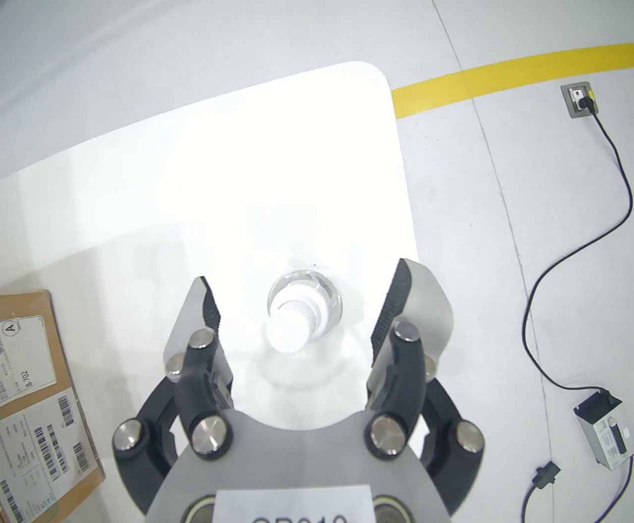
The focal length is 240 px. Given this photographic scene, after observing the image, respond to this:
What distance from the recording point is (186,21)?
0.828 meters

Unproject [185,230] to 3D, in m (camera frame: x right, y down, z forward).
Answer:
(-0.117, -0.026, 0.223)

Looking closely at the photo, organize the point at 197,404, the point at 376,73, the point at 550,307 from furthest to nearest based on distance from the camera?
the point at 550,307 > the point at 376,73 > the point at 197,404

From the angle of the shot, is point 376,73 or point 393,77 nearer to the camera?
point 376,73

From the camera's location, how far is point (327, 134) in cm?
20.6

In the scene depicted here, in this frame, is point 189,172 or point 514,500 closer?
point 189,172

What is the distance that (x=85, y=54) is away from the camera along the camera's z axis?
87.9 centimetres

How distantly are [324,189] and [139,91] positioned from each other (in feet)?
3.562

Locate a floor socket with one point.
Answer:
(580, 99)

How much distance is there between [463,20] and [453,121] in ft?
1.269

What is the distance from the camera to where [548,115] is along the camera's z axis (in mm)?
670

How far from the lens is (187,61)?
0.828 m

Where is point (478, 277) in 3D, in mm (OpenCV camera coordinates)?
(508, 57, 704)

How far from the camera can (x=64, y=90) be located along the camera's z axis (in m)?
0.892

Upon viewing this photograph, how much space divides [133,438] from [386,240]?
194 millimetres

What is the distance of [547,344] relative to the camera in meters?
0.686

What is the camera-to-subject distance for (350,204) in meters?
0.207

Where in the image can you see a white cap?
[301, 318]

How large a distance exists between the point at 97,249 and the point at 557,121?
1.163 meters
